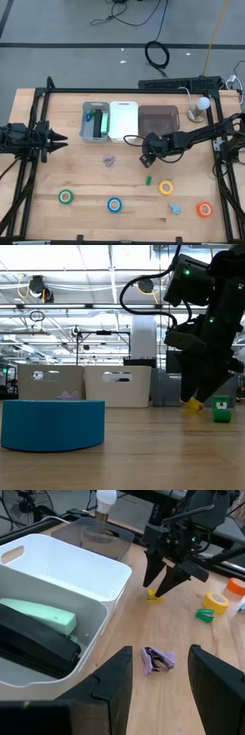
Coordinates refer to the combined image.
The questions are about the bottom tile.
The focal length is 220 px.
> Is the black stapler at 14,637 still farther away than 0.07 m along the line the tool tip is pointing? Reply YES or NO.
YES
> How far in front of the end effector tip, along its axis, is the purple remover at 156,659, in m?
0.194 m.
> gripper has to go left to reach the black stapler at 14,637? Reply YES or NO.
YES
